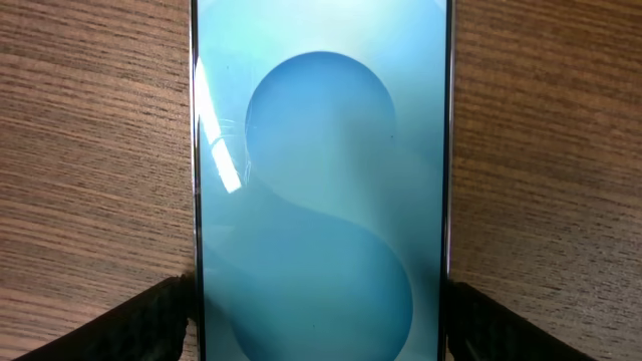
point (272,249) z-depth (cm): 9
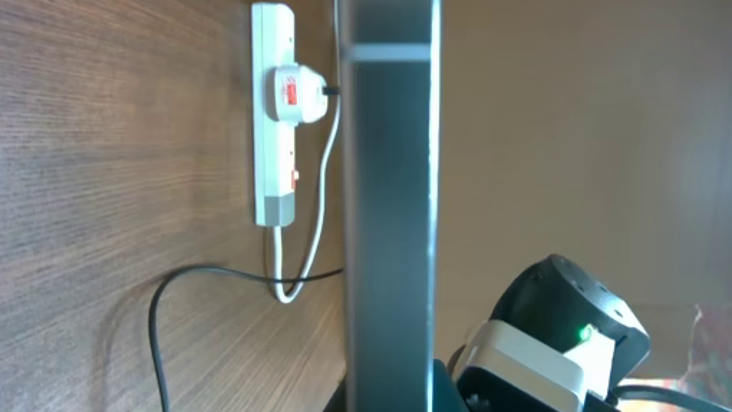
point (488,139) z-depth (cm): 81
